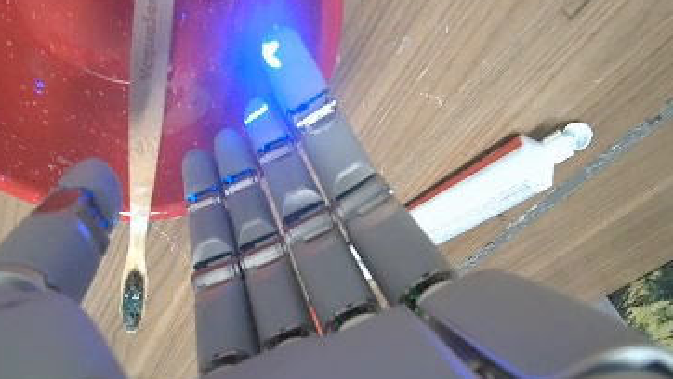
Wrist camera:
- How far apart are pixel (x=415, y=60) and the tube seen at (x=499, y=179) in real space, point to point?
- 3.9 in
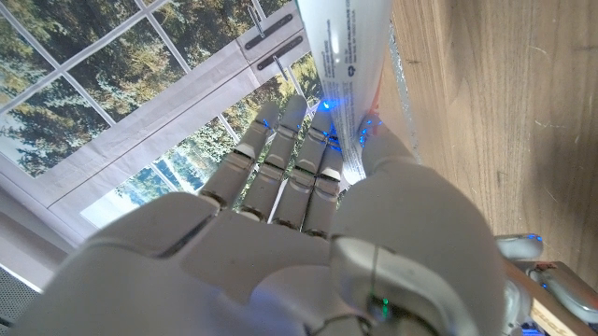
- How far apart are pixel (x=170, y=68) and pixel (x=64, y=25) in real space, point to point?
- 6.8 in
